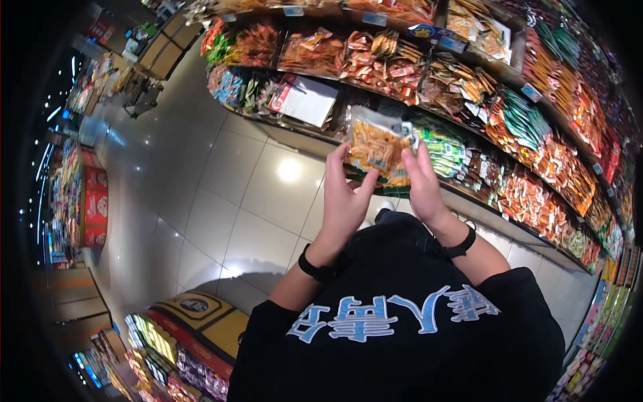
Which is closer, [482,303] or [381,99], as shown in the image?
[482,303]

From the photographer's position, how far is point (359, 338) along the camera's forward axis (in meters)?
0.194

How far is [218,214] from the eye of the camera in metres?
1.611

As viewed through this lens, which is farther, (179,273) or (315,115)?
(179,273)

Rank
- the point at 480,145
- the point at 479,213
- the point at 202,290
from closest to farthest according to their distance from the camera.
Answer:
1. the point at 480,145
2. the point at 479,213
3. the point at 202,290

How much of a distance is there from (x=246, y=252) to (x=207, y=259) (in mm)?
436

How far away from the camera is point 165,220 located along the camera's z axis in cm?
159.9

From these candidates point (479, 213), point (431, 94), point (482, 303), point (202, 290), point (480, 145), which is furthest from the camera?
point (202, 290)

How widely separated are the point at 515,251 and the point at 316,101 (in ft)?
6.628

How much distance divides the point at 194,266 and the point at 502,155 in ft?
8.096

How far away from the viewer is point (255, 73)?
0.929 meters

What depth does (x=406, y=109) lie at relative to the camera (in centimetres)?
83.1

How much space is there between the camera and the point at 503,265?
278 mm

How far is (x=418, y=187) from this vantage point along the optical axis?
0.273 m

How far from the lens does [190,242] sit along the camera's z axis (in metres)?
1.620

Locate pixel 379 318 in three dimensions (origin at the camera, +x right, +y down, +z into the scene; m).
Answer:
(0.054, 0.144, 0.217)

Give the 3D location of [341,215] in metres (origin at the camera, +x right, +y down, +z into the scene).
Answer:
(0.009, 0.022, 0.294)

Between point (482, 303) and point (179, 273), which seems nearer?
point (482, 303)

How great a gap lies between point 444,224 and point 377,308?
16.0 cm

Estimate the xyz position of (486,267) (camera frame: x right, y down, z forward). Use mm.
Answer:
(270, 121, 280)

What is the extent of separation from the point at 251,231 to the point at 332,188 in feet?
5.002

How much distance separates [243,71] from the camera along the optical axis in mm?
925

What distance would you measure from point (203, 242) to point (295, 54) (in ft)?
5.572
